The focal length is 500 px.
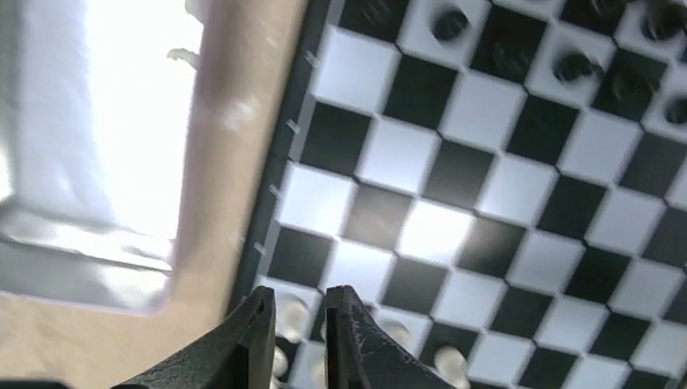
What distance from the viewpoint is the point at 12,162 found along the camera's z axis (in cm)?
24.7

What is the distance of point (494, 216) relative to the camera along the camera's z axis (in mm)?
256

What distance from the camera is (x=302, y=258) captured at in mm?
258

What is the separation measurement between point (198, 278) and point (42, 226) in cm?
8.5

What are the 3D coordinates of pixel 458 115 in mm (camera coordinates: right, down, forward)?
(54, -37, 239)

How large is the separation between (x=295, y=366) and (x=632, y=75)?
0.735ft

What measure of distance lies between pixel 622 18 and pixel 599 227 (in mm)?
102

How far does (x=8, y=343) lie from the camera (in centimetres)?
28.2

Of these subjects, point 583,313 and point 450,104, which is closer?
point 450,104

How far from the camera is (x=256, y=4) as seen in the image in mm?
233

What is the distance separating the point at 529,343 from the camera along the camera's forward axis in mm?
282

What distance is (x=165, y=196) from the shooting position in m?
0.258

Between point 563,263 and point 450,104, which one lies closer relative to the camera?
point 450,104

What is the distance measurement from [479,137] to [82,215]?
0.673ft

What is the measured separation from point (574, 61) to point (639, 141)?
0.182 feet

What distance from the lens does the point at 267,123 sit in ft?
0.816

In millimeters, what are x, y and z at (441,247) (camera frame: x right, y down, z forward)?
(50, 28, 260)

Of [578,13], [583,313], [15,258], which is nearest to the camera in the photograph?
[578,13]

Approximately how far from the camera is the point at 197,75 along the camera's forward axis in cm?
23.2

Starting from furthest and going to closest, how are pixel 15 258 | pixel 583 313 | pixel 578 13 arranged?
pixel 583 313 → pixel 15 258 → pixel 578 13

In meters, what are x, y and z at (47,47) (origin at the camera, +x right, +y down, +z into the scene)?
(-0.138, -0.068, 0.232)

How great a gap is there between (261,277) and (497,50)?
0.158 metres

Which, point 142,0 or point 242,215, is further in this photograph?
point 242,215
